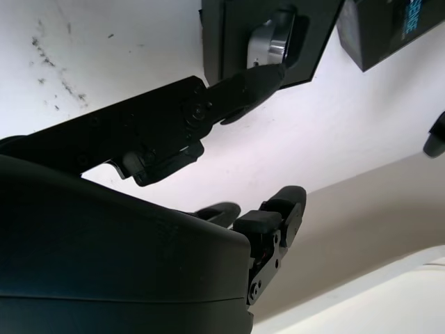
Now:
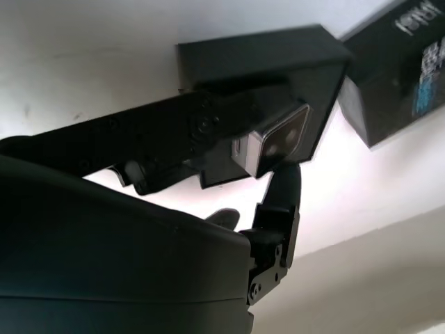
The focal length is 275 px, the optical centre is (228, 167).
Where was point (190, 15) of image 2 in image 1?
out of view
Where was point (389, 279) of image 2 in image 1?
[377, 214]
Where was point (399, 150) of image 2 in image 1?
[391, 84]
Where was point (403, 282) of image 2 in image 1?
[389, 217]
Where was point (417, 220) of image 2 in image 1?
[405, 161]
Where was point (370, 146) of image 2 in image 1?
[364, 70]
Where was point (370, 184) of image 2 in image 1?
[363, 120]
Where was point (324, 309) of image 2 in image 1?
[317, 242]
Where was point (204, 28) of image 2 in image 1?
out of view
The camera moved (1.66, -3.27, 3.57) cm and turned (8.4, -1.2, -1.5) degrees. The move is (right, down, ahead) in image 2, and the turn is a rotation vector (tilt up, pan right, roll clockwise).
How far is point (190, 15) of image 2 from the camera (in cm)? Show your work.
Match in image 1: out of view, so can't triangulate
Estimated depth ~ 13.6 cm
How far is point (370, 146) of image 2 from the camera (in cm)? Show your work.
Match in image 1: (364, 70)
Lens distortion: small
Corrected for the turn = (364, 70) rotated by (-8.4, 1.2, 1.5) degrees = (368, 116)
Disparity in y = 116 - 146 = -30 px
Pixels from centre = 116 - 167 = -51 px
Depth = (focal length * move down - pixels from centre * move ahead) / disparity = (275 * (-3.27) - (-51) * 3.57) / (-30) = (-899.25 - (-182.07)) / (-30) = -717.18 / (-30) = 23.9 cm
